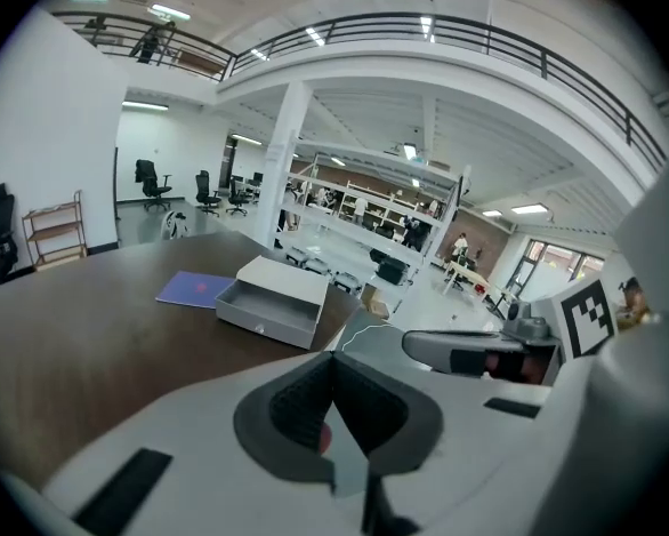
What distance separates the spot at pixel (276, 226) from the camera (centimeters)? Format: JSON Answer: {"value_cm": 239.5}
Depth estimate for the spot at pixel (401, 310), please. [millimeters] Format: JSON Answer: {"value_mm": 2739}
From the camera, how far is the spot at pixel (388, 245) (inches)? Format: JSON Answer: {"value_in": 72.3}
